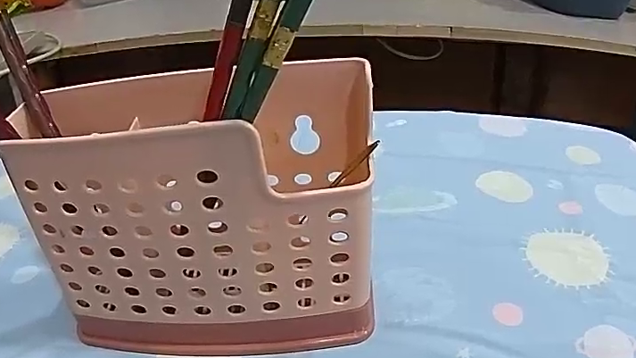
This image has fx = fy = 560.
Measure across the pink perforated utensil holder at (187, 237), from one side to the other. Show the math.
True span ~ 15.7 cm
Edges: (180, 72), (201, 353)
Span in pixels = sqrt((201 - 180)**2 + (353 - 72)**2) = 282 px
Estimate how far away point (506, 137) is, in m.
0.48
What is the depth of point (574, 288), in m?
0.33
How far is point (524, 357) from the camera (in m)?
0.29
